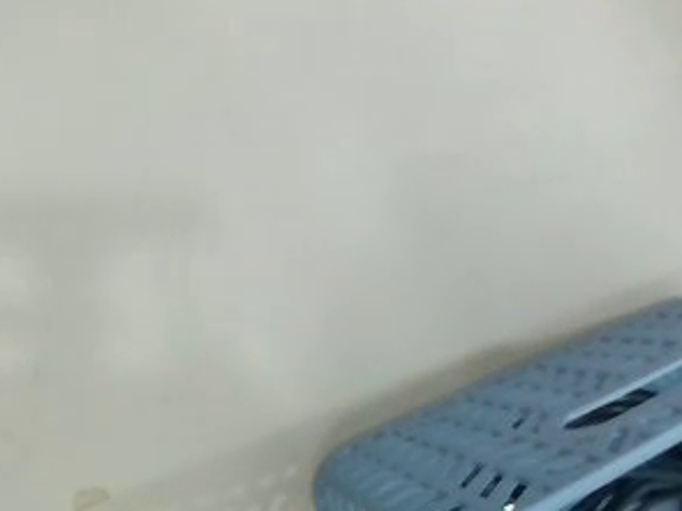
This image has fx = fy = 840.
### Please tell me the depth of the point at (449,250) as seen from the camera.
11.2 in

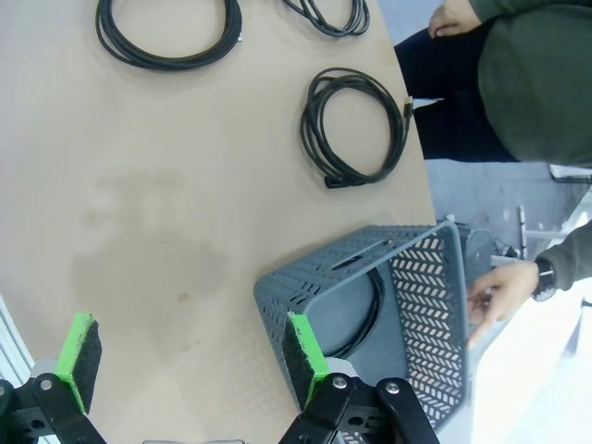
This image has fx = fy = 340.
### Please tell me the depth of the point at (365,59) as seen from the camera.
13.9 in

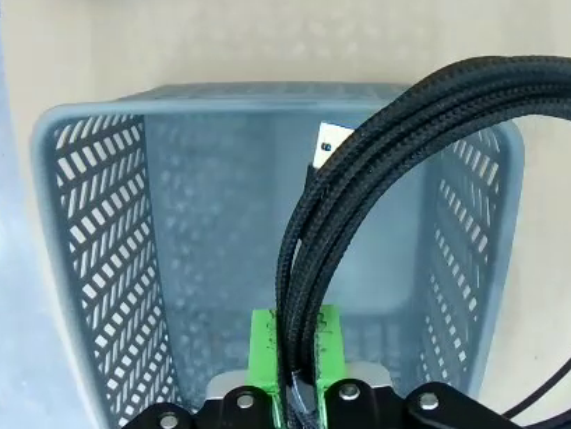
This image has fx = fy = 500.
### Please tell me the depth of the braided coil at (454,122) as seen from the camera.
4.5 in

